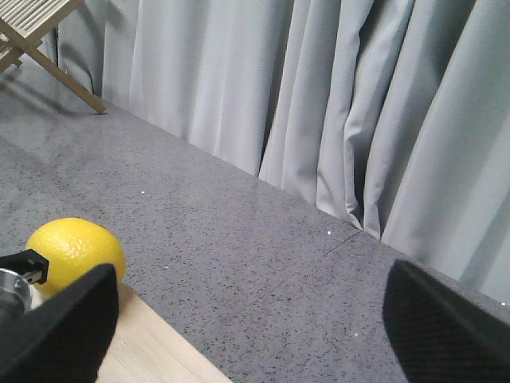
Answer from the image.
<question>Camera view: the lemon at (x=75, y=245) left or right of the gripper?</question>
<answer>Left.</answer>
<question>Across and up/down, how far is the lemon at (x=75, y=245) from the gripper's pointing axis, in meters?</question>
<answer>Left by 0.136 m; down by 0.076 m.</answer>
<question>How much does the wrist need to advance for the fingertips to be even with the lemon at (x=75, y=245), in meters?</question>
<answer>0.164 m.</answer>
